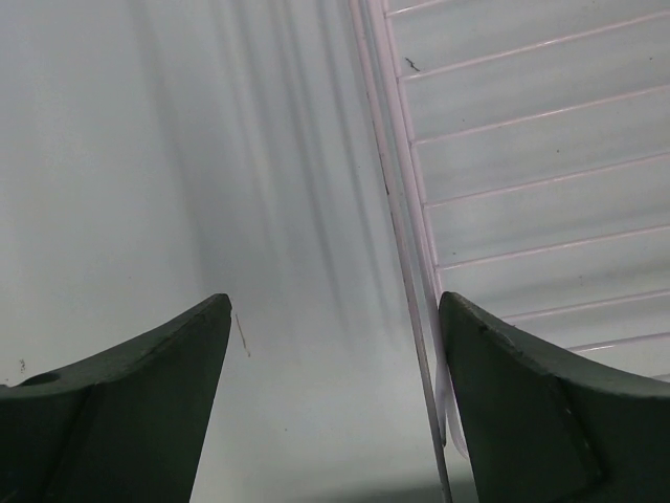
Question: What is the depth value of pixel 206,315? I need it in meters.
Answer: 0.126 meters

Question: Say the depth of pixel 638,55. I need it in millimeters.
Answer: 196 millimeters

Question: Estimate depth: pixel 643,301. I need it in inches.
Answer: 8.2 inches

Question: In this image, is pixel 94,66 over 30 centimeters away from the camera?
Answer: no

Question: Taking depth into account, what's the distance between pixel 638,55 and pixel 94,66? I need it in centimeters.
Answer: 28.0 centimeters

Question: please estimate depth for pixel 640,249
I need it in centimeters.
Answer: 20.6 centimeters

